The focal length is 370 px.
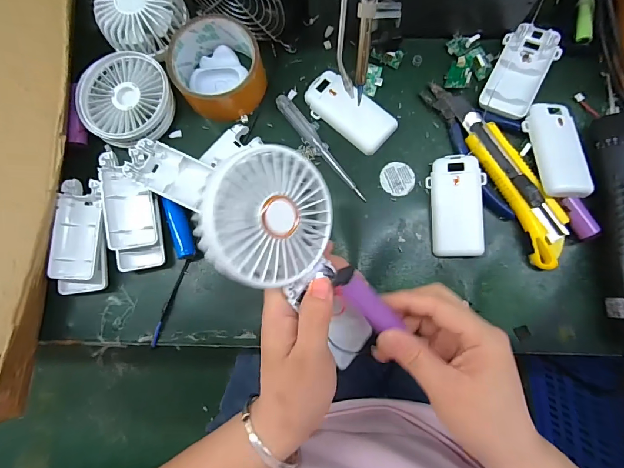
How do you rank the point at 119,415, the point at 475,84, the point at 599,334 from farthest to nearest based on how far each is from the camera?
the point at 119,415 → the point at 475,84 → the point at 599,334

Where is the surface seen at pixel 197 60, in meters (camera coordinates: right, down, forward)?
(-0.121, -0.183, 0.392)

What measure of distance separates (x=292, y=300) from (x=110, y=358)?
1092mm

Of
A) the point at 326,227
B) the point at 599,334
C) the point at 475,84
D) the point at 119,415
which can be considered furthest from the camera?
the point at 119,415

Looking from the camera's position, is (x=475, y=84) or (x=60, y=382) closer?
(x=475, y=84)

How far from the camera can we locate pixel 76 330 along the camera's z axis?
360mm

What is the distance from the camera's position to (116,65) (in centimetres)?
37.2

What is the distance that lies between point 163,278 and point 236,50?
0.25 m

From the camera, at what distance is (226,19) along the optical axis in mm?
356

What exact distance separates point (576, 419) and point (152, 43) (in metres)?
1.05

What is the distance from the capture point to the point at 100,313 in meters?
0.36

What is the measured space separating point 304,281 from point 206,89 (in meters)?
0.24

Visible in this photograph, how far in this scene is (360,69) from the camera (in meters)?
0.27

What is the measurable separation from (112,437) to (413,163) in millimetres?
1184

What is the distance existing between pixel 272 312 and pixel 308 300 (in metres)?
0.03

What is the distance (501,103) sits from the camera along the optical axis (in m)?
0.35

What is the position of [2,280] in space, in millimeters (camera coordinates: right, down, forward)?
(-343, 51, 411)

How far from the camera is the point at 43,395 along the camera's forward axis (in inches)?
42.29

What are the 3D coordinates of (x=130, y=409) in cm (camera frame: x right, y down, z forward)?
(-53.3, 51.7, 109.3)

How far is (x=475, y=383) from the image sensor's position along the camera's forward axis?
0.803 ft

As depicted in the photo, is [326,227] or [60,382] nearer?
[326,227]

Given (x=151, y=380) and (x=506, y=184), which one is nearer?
(x=506, y=184)

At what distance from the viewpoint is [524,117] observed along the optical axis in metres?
0.35
